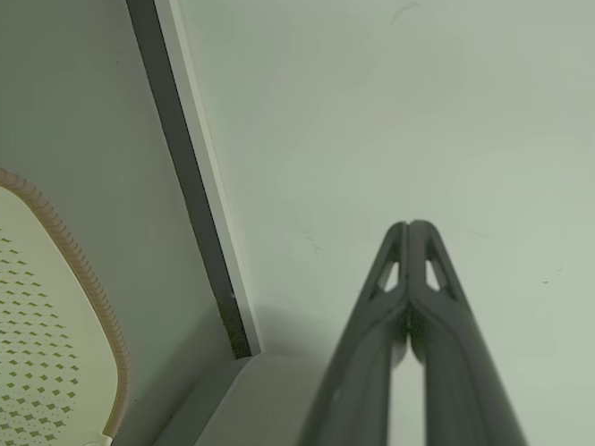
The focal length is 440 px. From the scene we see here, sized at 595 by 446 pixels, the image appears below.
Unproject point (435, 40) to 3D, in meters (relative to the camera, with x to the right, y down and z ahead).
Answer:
(0.156, -0.212, 0.481)

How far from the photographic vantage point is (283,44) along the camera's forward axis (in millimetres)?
594

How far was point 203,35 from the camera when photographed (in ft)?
2.068

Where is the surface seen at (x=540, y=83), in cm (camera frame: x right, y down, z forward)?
(27.1, -16.0, 44.5)

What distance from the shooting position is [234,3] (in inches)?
23.18

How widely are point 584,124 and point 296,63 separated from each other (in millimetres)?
370

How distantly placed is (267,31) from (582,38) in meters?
0.391

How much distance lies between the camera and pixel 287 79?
60.2 cm

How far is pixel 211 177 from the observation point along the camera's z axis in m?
0.712

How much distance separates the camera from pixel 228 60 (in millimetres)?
641

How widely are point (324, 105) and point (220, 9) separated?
0.598 ft

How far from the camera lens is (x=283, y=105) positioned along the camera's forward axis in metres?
0.618

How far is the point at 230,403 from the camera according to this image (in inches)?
27.53

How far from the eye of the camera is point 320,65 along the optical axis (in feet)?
1.869

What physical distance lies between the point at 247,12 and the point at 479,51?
12.01 inches

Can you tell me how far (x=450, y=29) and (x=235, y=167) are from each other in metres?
0.376

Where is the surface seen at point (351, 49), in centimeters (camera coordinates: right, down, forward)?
(6.6, -21.6, 54.0)

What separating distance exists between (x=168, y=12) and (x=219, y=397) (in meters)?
0.559
